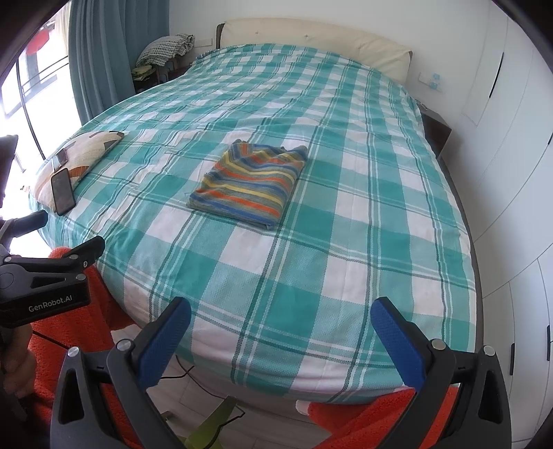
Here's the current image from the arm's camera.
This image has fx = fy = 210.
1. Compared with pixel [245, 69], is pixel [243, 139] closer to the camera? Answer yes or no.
Yes.
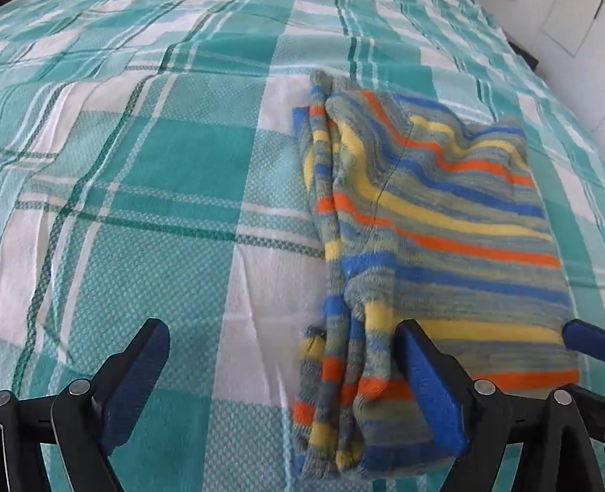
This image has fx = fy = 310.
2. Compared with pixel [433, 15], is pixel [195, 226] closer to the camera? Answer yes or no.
Yes.
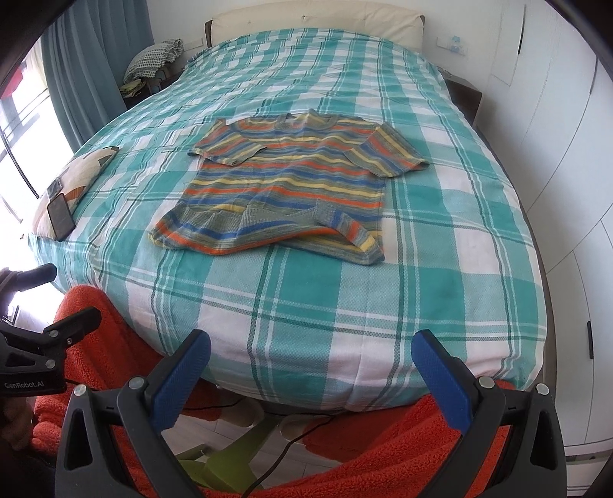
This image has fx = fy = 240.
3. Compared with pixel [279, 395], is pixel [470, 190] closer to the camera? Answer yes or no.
No.
